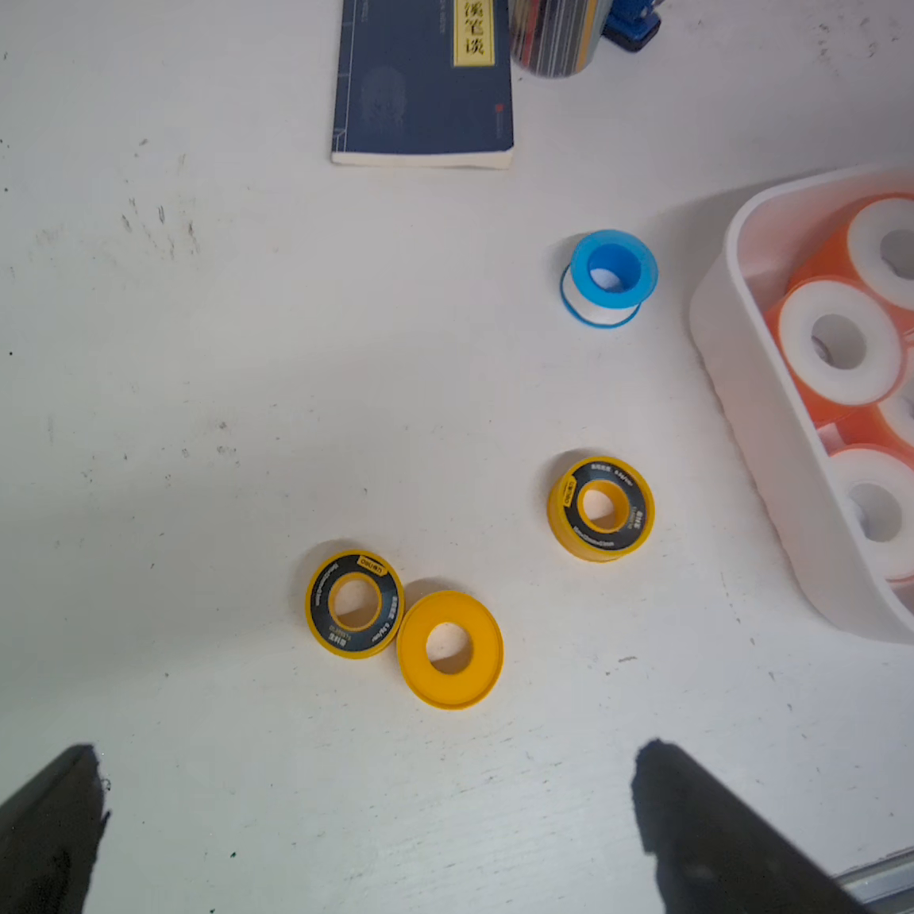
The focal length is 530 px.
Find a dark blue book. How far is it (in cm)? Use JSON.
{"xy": [422, 90], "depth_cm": 39.1}
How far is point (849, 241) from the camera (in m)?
0.299
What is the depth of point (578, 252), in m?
0.338
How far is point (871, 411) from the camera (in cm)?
30.0
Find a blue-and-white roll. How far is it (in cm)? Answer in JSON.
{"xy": [612, 269], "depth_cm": 35.5}
